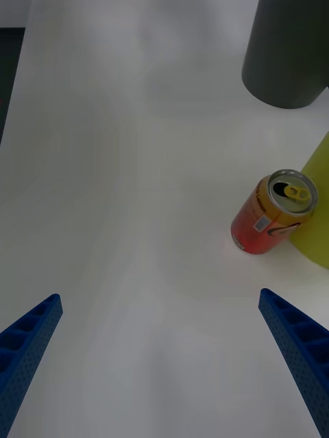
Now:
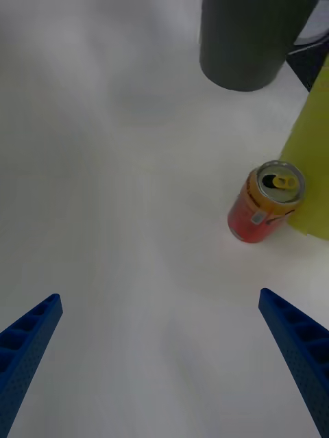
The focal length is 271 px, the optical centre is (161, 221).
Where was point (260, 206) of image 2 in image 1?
[266, 211]
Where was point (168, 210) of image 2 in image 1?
[175, 203]
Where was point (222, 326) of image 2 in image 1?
[201, 328]
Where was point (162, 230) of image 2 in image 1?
[164, 221]
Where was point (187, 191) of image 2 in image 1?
[199, 190]
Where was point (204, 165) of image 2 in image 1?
[222, 169]
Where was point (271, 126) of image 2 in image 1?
[299, 147]
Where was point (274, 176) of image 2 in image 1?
[286, 185]
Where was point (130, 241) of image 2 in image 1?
[131, 223]
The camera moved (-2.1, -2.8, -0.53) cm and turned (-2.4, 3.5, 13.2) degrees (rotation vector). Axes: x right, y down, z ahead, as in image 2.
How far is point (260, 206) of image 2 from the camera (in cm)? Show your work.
Same point in image 1: (266, 211)
Lens distortion: small
Corrected for the turn = (266, 211) rotated by (2.4, -3.5, -13.2) degrees = (242, 179)
Disparity in y = 179 - 206 = -27 px
Pixels from centre = 179 - 221 = -42 px
Depth = (focal length * move down - pixels from centre * move ahead) / disparity = (271 * (-2.8) - (-42) * (-0.53)) / (-27) = (-758.8 - 22.26) / (-27) = -781.06 / (-27) = 28.9 cm
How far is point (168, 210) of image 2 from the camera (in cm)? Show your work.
Same point in image 1: (175, 203)
Lens distortion: small
Corrected for the turn = (175, 203) rotated by (2.4, -3.5, -13.2) degrees = (153, 191)
Disparity in y = 191 - 210 = -19 px
Pixels from centre = 191 - 221 = -30 px
Depth = (focal length * move down - pixels from centre * move ahead) / disparity = (271 * (-2.8) - (-30) * (-0.53)) / (-19) = (-758.8 - 15.9) / (-19) = -774.7 / (-19) = 40.8 cm
